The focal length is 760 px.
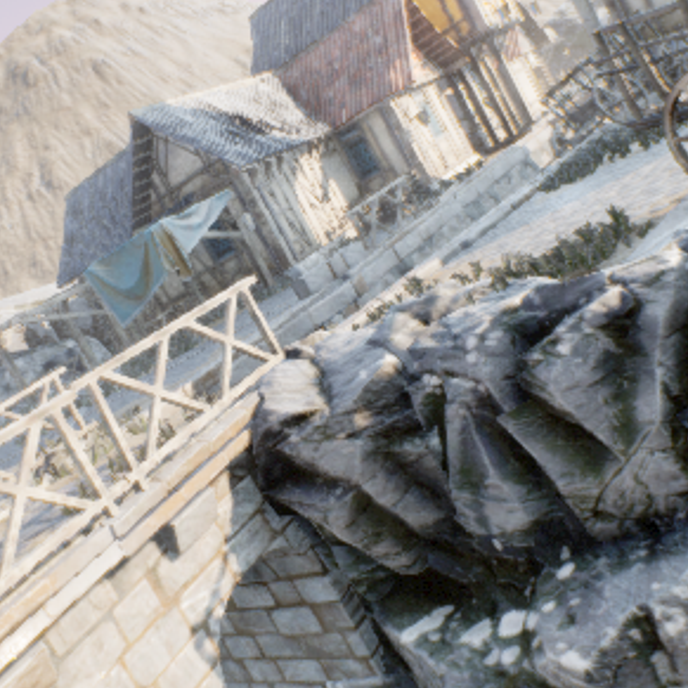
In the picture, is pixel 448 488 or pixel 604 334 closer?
pixel 604 334

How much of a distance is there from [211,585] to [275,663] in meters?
3.03

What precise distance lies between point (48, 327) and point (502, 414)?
28.0m

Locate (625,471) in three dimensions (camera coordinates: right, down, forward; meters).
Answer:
(2.08, 0.94, 6.15)

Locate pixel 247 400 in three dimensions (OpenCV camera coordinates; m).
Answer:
(-1.12, 0.60, 8.30)

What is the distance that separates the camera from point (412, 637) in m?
8.16

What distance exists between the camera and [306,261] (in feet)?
69.5

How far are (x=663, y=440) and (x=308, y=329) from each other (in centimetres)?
877

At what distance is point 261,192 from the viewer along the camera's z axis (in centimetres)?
2090

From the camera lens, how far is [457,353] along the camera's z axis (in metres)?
6.92

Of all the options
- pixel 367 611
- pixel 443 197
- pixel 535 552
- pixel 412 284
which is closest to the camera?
pixel 535 552

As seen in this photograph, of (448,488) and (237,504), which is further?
(237,504)

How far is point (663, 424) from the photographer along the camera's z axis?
5.89 m

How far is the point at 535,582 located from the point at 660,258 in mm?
3060

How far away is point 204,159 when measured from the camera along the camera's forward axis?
837 inches

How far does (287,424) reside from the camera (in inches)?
307

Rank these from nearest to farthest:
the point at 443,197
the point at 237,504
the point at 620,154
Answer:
the point at 237,504
the point at 620,154
the point at 443,197

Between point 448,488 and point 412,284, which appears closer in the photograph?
point 448,488

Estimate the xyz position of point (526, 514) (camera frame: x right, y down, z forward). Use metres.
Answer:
(1.50, 1.44, 6.85)

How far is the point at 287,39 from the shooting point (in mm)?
29970

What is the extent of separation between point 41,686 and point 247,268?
16.9 metres

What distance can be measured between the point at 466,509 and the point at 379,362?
1552mm

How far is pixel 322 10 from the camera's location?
2893 centimetres
